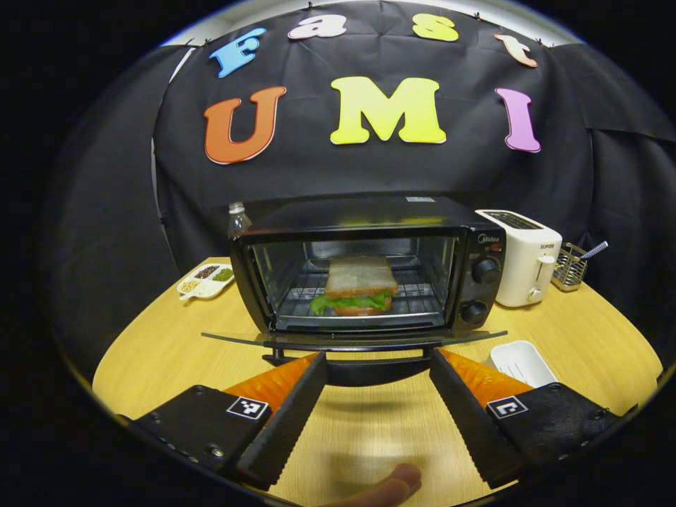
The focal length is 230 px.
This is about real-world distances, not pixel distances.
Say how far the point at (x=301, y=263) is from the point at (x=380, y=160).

distance from the point at (x=301, y=263) to the point at (x=380, y=160) is roughly 14.6 inches

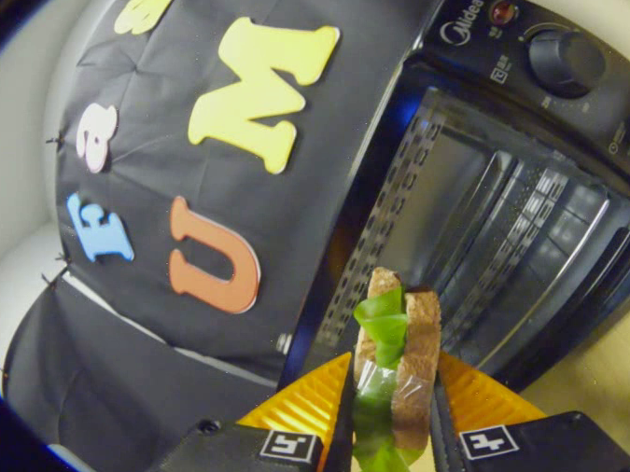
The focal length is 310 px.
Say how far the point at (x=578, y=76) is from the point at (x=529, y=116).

distance from the point at (x=578, y=76) to the point at (x=529, y=116) is roughly 1.3 inches

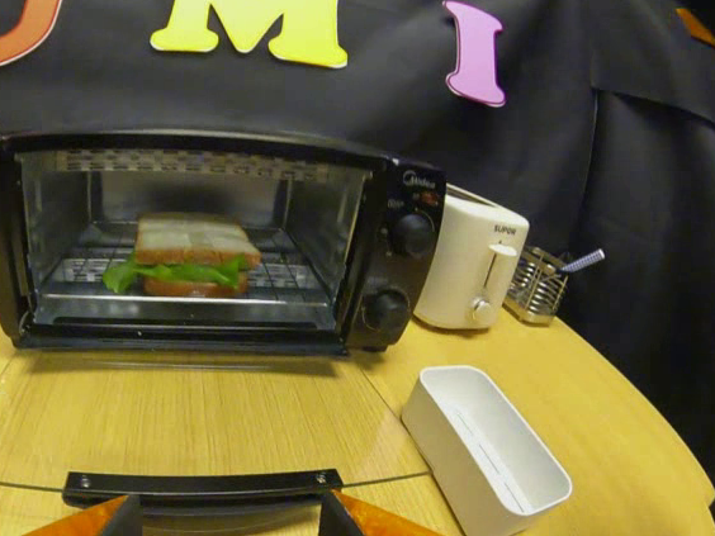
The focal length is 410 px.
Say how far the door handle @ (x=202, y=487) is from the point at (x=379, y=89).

distance from the door handle @ (x=202, y=487) to the point at (x=379, y=89) is roughly 27.1 inches

